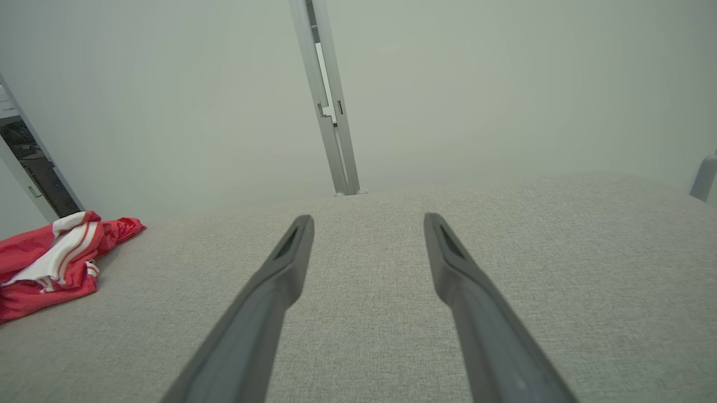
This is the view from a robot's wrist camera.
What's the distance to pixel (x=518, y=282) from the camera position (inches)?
About 10.3 in.
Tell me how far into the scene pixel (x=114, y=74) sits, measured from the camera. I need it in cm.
About 75.4 cm.
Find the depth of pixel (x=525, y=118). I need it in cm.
About 68.0 cm.
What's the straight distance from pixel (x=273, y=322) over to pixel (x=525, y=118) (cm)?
About 78.6 cm.
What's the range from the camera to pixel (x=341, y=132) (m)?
About 0.755 m.
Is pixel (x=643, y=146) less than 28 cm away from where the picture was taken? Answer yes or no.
No.
